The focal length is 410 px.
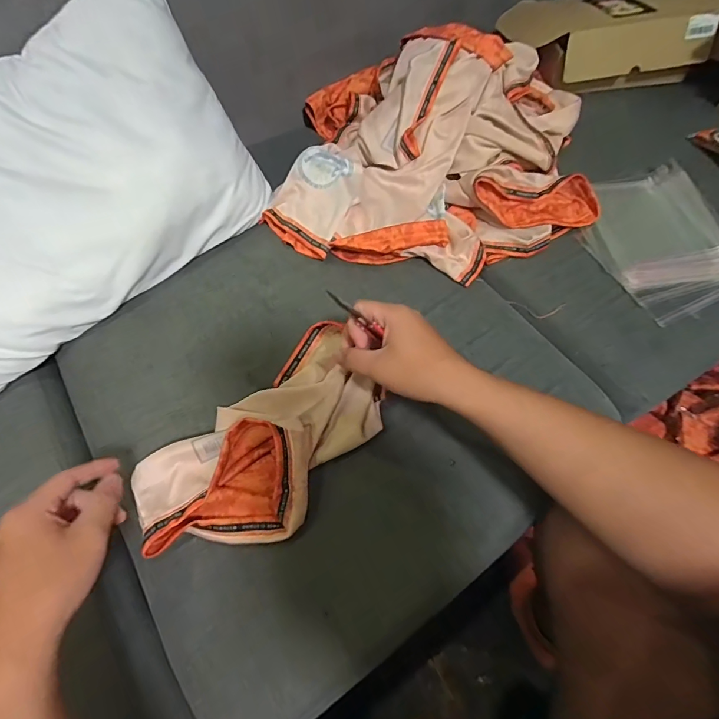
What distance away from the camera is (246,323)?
1.748ft

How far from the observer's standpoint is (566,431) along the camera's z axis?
31.2 centimetres

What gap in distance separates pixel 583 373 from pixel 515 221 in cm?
23.8

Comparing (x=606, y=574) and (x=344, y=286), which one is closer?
(x=606, y=574)

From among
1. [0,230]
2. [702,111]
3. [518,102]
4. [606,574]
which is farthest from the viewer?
[702,111]

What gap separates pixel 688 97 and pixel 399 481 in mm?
917

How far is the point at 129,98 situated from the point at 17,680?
1.786 ft

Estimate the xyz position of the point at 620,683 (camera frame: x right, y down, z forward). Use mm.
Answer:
(212, 264, 333)

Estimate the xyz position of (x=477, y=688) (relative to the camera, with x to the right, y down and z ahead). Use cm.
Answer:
(19.0, 52.8, 65.9)

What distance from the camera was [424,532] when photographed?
16.44 inches

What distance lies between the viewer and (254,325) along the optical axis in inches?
20.97

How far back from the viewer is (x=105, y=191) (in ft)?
1.528

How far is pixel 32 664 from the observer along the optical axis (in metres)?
0.243

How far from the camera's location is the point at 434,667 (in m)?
0.676

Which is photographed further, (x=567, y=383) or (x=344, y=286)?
(x=344, y=286)

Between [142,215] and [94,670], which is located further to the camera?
[142,215]

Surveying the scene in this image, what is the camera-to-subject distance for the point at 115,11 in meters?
0.462

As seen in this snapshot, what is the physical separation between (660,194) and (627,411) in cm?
37.2

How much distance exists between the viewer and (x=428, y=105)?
60.9 centimetres

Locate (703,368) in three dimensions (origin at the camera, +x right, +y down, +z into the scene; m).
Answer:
(0.433, 0.011, 0.515)

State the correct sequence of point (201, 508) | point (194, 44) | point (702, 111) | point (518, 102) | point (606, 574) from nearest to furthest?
point (606, 574), point (201, 508), point (194, 44), point (518, 102), point (702, 111)

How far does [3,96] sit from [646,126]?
960mm

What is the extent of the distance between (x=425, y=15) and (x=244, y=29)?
1.135 ft
